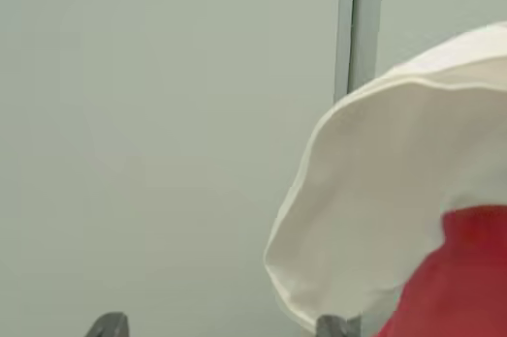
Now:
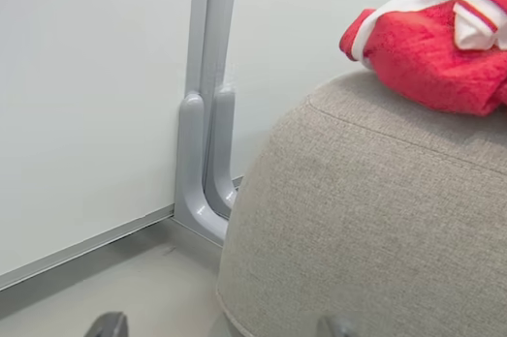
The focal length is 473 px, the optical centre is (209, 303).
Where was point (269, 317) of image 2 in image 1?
out of view
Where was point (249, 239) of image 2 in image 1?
out of view
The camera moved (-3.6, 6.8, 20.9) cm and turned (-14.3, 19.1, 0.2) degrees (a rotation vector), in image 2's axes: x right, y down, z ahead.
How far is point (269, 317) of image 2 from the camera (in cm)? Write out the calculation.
Match in image 1: out of view, so can't triangulate
Estimated depth ≈ 43.0 cm
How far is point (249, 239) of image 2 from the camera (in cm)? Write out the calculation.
Match in image 1: out of view, so can't triangulate
Estimated depth ≈ 41.8 cm
